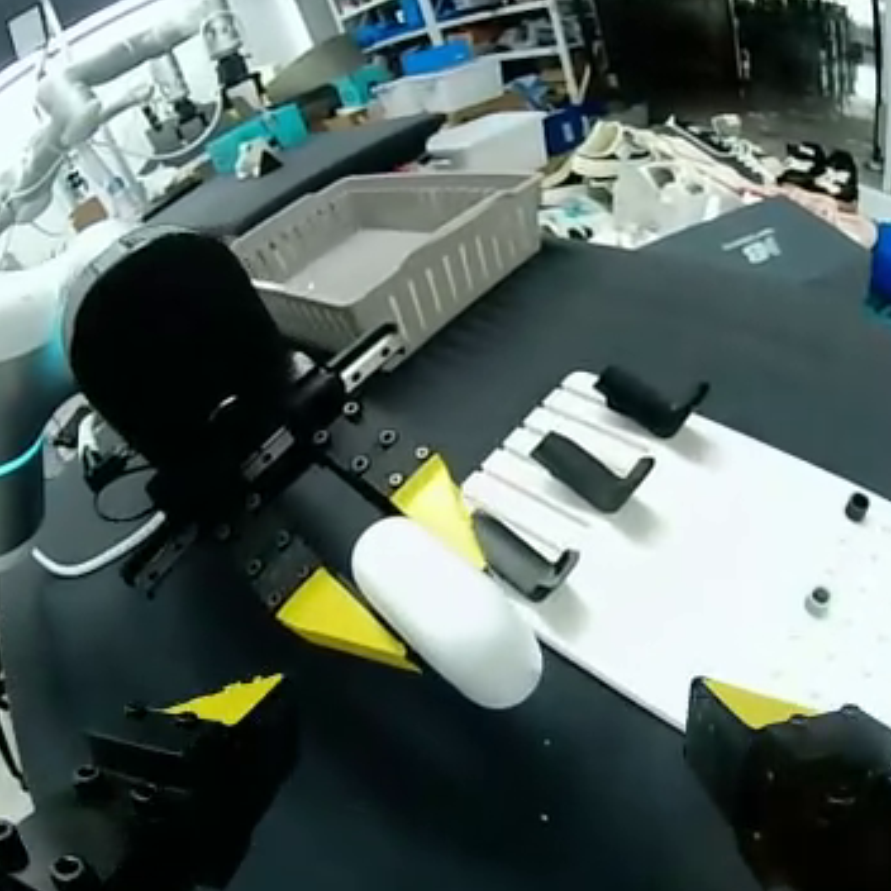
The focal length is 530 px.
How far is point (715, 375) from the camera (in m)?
0.329
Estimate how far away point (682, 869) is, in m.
0.168
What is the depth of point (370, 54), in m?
3.307
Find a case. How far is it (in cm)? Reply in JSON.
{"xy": [446, 611], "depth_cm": 11.3}
